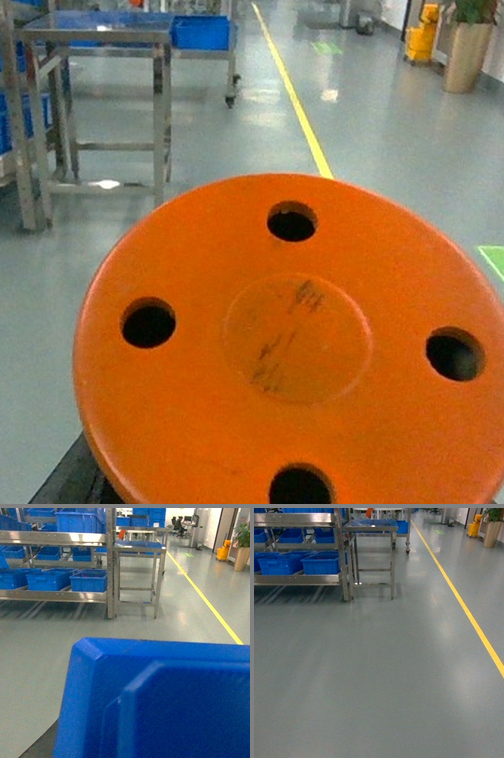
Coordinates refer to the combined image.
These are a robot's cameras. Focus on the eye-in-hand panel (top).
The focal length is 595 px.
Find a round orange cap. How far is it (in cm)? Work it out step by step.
Position in the image: (295, 376)
Edges: (95, 280), (501, 483)
Apparent size = sqrt((501 - 95)^2 + (483 - 280)^2) = 454 px
Actual size: about 4.9 cm
Distance from the camera = focal length * actual size / apparent size = 595 * 4.9 / 454 = 6.4 cm
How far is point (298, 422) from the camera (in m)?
0.064
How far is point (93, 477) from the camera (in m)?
0.073
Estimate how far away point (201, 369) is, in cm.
6.5
